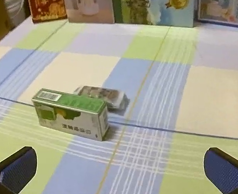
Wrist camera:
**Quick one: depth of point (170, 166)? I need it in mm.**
342

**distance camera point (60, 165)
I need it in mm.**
360

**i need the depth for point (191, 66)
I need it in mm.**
505

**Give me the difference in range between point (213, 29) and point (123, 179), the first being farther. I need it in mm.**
271

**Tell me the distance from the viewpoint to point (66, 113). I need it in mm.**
380

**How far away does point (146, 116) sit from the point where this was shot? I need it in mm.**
418

